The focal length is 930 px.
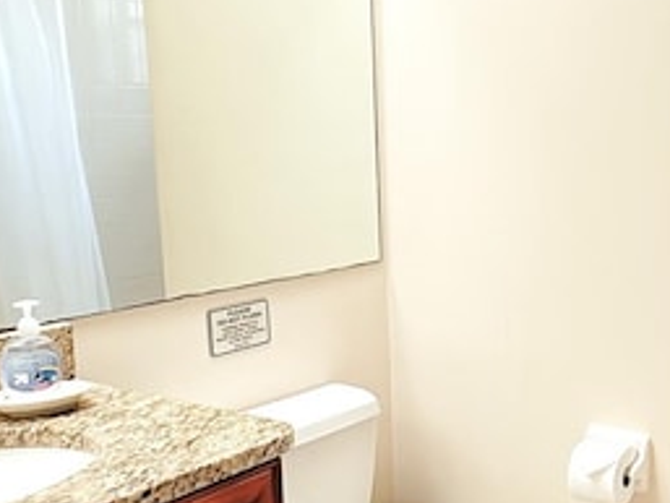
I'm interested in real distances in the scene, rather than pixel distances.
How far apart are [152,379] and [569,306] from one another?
3.08ft

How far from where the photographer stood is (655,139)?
1.94 m

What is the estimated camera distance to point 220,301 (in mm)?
2045

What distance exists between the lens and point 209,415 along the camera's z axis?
1493 mm

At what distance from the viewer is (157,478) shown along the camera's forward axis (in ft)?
4.09

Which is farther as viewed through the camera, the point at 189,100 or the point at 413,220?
the point at 413,220

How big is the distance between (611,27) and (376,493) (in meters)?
1.34

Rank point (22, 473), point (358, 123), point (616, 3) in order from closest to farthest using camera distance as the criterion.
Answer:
point (22, 473) → point (616, 3) → point (358, 123)

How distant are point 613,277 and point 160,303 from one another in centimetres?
98

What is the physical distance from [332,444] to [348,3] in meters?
1.05

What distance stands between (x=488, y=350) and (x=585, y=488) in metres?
0.44

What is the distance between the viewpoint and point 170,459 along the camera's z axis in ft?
4.31

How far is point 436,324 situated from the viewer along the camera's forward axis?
7.79ft

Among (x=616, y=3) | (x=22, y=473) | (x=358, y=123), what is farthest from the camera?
(x=358, y=123)

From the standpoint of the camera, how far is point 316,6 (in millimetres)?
2215

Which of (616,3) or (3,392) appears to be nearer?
(3,392)

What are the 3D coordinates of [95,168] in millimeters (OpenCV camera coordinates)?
(-441, -156, 1853)

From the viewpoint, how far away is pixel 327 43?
224 centimetres

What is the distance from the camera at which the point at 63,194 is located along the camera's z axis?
1.81 m

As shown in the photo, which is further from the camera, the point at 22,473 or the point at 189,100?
the point at 189,100

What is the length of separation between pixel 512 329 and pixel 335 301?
0.44m

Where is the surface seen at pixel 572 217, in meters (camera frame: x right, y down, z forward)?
(0.55, -0.08, 2.10)

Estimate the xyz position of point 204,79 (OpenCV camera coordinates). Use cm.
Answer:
(-26, -36, 203)
